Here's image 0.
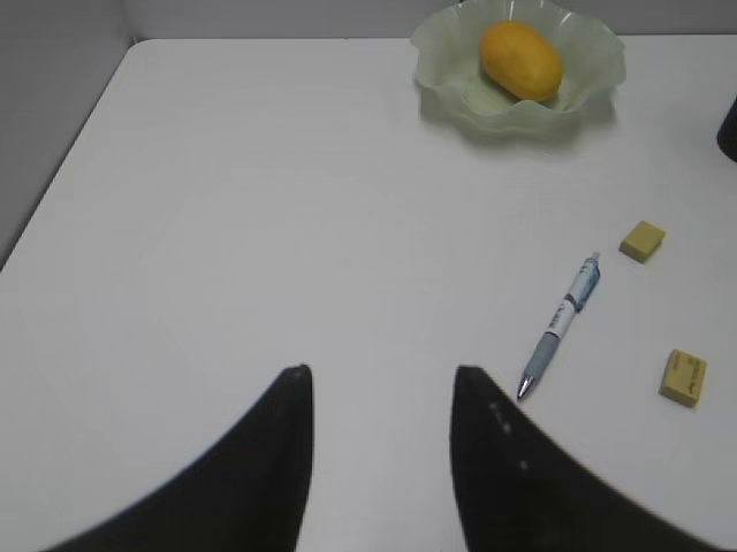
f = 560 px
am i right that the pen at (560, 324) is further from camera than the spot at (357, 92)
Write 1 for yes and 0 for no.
0
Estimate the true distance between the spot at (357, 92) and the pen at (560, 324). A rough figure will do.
Somewhere around 35 cm.
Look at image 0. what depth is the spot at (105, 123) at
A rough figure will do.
59 cm or so.
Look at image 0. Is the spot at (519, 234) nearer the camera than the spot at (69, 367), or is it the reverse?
Going with the spot at (69, 367).
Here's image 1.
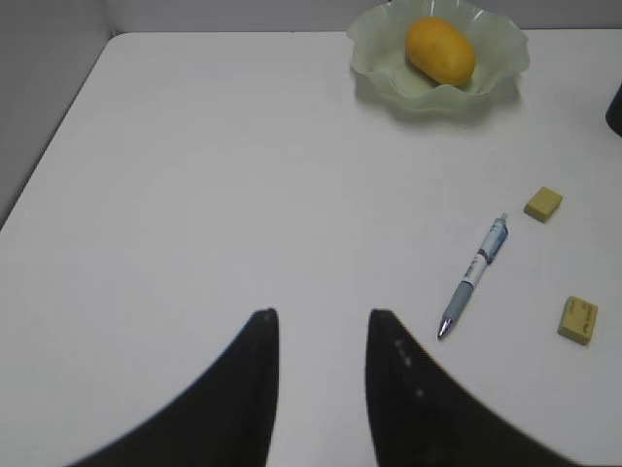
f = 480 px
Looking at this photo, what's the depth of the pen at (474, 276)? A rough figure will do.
It's roughly 41 cm from the lens.
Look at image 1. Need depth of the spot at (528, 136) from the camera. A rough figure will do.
About 53 cm from the camera.
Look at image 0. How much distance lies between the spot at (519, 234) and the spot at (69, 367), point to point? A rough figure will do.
Somewhere around 36 cm.
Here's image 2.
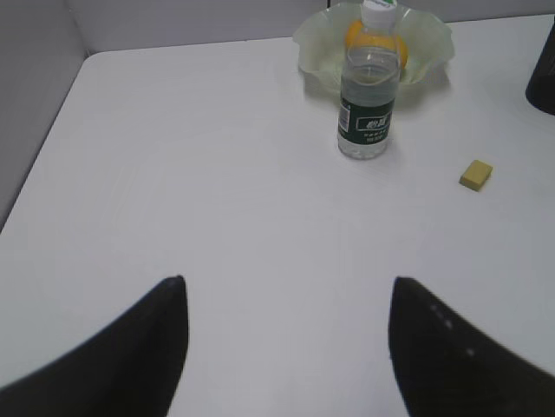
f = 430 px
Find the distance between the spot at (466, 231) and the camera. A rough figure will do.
42 cm or so.
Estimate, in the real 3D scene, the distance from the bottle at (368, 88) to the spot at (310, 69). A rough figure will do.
My estimate is 16 cm.
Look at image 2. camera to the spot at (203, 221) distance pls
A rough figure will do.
It's about 45 cm away.
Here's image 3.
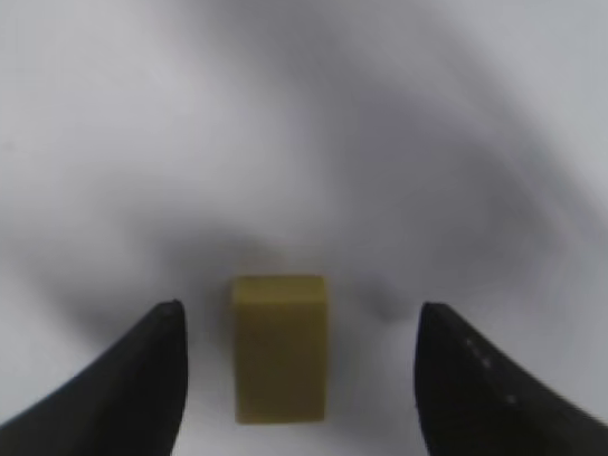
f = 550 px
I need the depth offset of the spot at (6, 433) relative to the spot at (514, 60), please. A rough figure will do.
Estimated -5 cm.
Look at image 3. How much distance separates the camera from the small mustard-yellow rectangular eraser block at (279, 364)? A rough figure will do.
The depth is 13 cm.
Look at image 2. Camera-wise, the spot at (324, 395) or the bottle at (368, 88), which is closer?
The spot at (324, 395), by the look of it.
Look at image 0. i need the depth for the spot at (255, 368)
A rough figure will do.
40 cm or so.
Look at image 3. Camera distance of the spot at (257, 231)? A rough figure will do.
The depth is 13 cm.
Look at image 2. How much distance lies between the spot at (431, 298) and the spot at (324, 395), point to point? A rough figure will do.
Roughly 26 cm in a straight line.
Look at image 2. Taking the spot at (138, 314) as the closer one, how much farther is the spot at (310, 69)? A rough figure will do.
Close to 47 cm.
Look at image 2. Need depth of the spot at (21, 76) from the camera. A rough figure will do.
Close to 51 cm.
